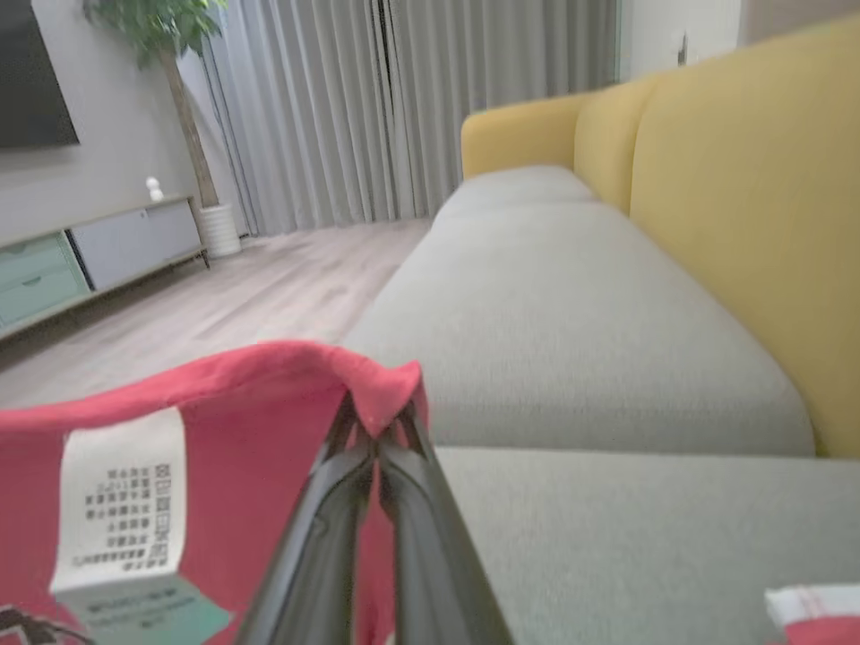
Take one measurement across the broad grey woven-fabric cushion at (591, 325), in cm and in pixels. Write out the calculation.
Real size ≈ 51.6 cm
Endpoints: (359, 320), (745, 329)
Apparent size = √((745 − 359)² + (329 − 320)²) = 386 px
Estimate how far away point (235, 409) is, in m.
0.10
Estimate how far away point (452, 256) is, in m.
0.93
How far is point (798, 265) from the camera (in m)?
0.48
